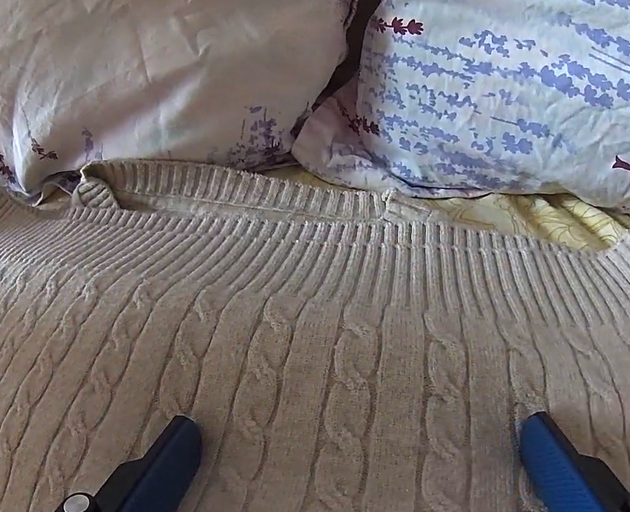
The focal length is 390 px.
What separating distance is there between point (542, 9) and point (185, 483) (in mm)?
231

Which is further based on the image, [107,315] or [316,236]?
[316,236]

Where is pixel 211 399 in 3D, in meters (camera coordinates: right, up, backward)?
(-0.032, -0.041, -0.108)

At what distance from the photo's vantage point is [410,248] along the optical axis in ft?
0.56

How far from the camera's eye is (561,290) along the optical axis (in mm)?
140

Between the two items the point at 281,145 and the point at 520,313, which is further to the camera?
the point at 281,145

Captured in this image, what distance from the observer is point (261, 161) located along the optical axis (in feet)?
0.78

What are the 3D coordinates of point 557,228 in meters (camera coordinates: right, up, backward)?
(0.136, 0.020, -0.193)

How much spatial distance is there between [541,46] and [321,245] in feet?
0.48

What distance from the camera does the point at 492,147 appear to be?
0.19 meters

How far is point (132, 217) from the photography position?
212mm

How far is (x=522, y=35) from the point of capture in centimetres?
15.1

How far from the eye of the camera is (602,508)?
0.160 ft

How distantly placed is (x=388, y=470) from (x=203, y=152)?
7.50 inches

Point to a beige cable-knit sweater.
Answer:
(362, 329)

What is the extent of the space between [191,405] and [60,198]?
0.769 feet

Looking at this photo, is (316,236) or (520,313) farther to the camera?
(316,236)

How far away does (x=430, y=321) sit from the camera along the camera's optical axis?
13.0 cm
